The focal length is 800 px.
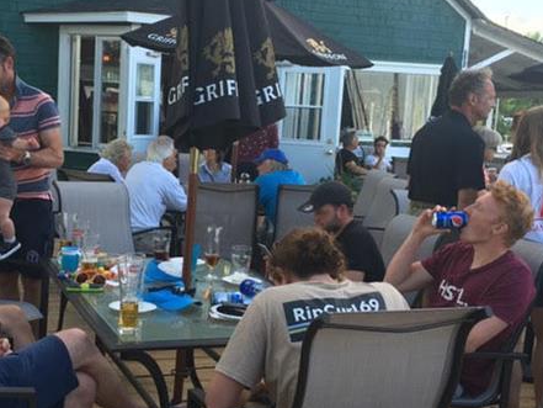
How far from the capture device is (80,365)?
265cm

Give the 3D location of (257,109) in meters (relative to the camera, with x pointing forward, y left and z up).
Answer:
(3.15, 0.06, 0.37)

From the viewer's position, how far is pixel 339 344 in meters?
2.00

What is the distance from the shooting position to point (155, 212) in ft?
18.2

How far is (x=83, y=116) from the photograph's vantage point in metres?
10.4

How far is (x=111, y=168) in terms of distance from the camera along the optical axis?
596cm

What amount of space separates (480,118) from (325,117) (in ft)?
23.7

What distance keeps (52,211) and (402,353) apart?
2554 millimetres

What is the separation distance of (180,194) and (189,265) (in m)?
2.51

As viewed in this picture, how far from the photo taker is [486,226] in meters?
3.25

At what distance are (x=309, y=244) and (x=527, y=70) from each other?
24.1ft

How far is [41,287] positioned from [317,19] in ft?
27.8

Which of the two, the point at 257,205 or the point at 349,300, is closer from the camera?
the point at 349,300

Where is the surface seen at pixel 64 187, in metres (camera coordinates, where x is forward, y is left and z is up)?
(4.70, 1.24, 0.10)

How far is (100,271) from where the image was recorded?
3269 mm

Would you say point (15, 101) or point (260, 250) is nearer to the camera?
point (15, 101)

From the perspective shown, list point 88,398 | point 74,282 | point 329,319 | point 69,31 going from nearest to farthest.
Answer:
1. point 329,319
2. point 88,398
3. point 74,282
4. point 69,31

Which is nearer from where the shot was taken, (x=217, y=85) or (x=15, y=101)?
(x=217, y=85)

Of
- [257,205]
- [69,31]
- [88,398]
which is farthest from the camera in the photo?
[69,31]

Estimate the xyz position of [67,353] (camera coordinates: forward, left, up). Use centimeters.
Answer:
(258, 67, -49)

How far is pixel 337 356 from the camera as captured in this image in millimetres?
2014

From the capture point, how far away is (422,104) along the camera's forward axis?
502 inches

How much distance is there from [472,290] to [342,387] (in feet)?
4.37
